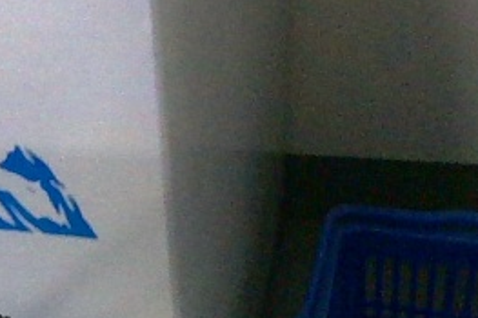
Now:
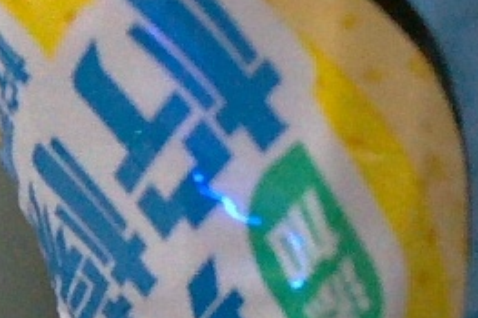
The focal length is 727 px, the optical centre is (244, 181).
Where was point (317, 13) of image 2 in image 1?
out of view
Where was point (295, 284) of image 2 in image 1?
out of view
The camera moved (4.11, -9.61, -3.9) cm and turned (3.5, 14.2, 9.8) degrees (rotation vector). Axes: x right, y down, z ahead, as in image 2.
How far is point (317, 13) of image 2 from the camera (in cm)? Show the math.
In image 1: out of view, so can't triangulate
Depth ≈ 5.6 cm
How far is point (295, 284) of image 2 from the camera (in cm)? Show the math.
In image 1: out of view, so can't triangulate
Depth ≈ 5.8 cm
